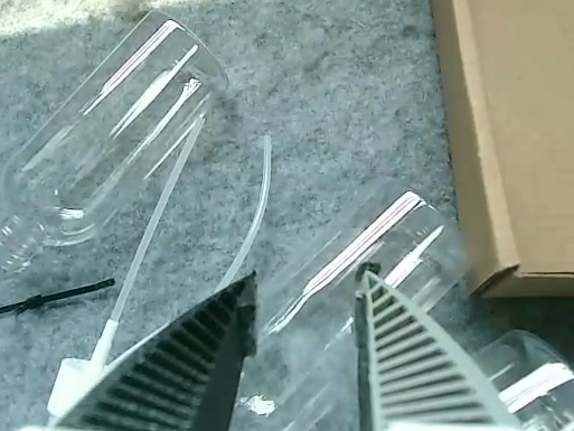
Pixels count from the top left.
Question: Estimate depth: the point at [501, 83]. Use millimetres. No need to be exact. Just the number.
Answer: 197

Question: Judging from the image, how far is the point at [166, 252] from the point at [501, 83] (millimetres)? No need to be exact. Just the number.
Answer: 145

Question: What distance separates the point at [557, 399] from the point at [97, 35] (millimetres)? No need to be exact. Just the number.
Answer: 239

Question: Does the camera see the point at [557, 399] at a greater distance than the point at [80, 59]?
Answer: no

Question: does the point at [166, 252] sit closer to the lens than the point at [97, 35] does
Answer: yes

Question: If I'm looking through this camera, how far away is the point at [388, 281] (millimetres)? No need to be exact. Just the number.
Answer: 182

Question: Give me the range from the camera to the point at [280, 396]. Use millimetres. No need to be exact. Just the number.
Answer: 175

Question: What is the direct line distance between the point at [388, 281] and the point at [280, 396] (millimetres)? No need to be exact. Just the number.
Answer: 56

